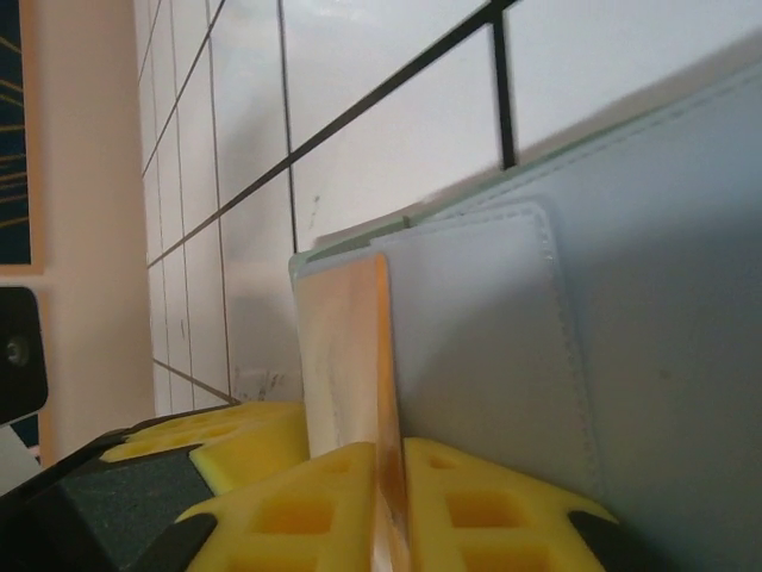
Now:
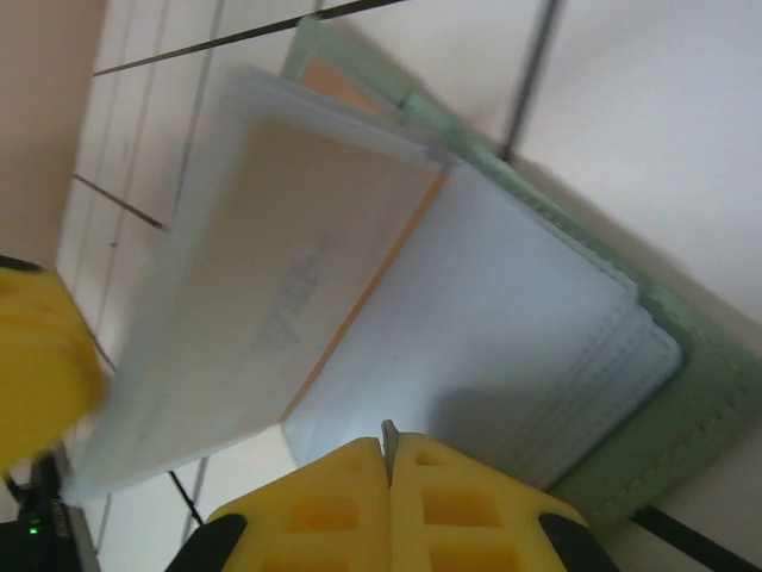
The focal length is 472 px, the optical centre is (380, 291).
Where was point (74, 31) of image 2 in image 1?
[126, 237]
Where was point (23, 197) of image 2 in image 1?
[118, 393]
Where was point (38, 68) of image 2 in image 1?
[106, 279]
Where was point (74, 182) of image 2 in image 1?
[154, 367]
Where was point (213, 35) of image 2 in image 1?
[218, 206]
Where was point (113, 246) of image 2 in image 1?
hidden
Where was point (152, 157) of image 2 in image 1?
[202, 330]
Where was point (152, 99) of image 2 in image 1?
[190, 276]
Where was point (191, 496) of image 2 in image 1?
out of view
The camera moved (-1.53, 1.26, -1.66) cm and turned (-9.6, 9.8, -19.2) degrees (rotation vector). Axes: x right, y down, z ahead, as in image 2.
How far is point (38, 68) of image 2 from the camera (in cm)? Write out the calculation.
Match in image 1: (106, 279)
Lens distortion: small
With the camera's turn undone = (106, 279) rotated by (9.6, -9.8, 19.2) degrees = (10, 73)
Disparity in x = 10 - 38 = -28 px
Pixels from centre = 10 - 380 = -370 px
Depth = (focal length * move right - pixels from centre * move ahead) / disparity = (472 * (-1.53) - (-370) * (-1.66)) / (-28) = (-722.16 - 614.2) / (-28) = -1336.36 / (-28) = 47.7 cm
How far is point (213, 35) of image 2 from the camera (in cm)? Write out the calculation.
Match in image 1: (218, 206)
Lens distortion: small
With the camera's turn undone = (218, 206) rotated by (9.6, -9.8, 19.2) degrees = (167, 41)
Disparity in x = 167 - 213 = -46 px
Pixels from centre = 167 - 380 = -213 px
Depth = (focal length * move right - pixels from centre * move ahead) / disparity = (472 * (-1.53) - (-213) * (-1.66)) / (-46) = (-722.16 - 353.58) / (-46) = -1075.74 / (-46) = 23.4 cm
